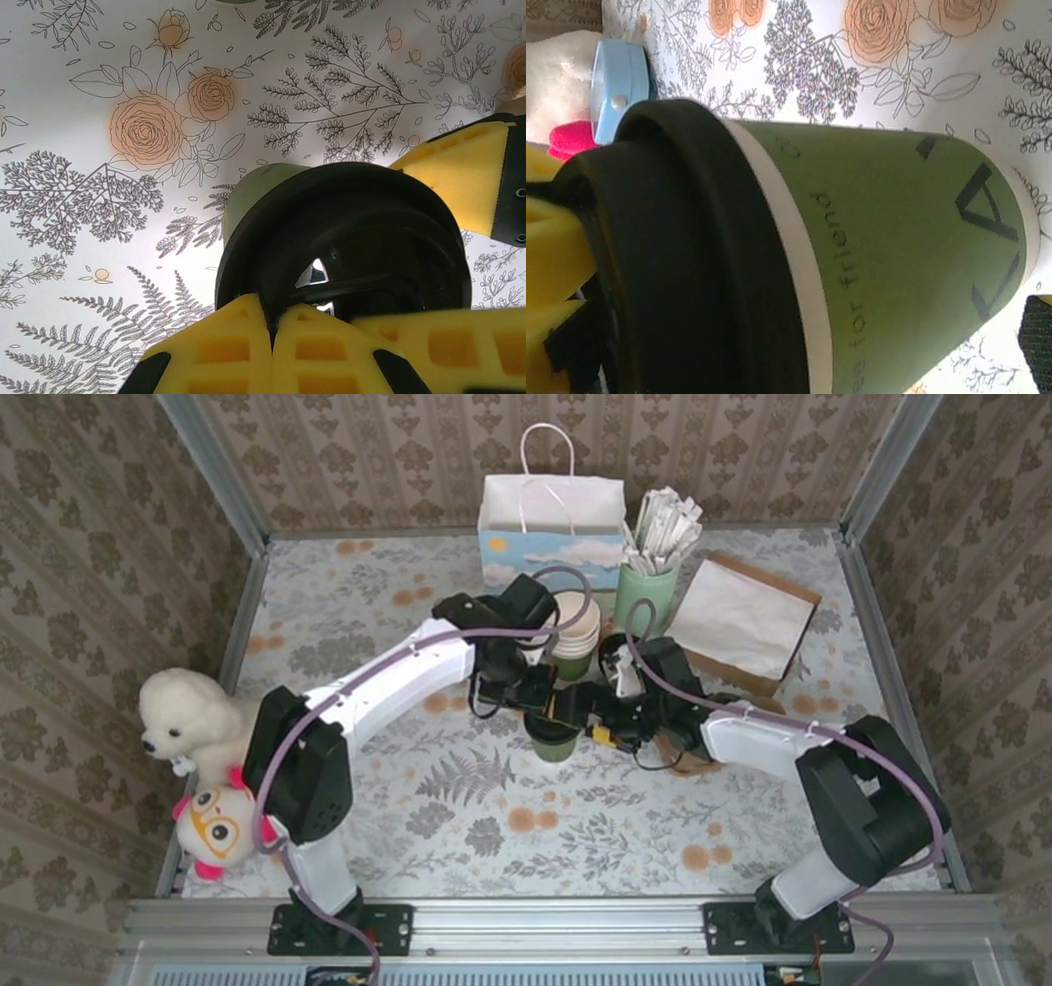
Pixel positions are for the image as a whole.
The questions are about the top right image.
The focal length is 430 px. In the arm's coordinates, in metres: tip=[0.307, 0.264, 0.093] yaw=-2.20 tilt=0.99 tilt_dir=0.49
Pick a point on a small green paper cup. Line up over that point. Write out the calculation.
Small green paper cup: at (896, 232)
Where the gripper would land: (1014, 248)
Gap right in the image ~ 0.016 m, after correcting for the viewing angle (in raw pixels, the point is left of the landing spot)
Gap up in the image ~ 0.020 m
Image right, in the arm's axes = (cos(yaw), sin(yaw)) = (cos(-2.20), sin(-2.20)) = (-0.589, -0.808)
Image up, in the arm's axes = (-sin(yaw), cos(yaw)) = (0.808, -0.589)
Move = gap right * image right + gap up * image up = 0.016 * (-0.589, -0.808) + 0.020 * (0.808, -0.589) = (0.007, -0.025) m
Goal = tip + move = (0.307, 0.264) + (0.007, -0.025) = (0.314, 0.239) m
Length of the move = sqrt(0.007**2 + (-0.025)**2) = 0.026 m
Lined up before the move (within 0.02 m)? 0.026 >= 0.02, so no
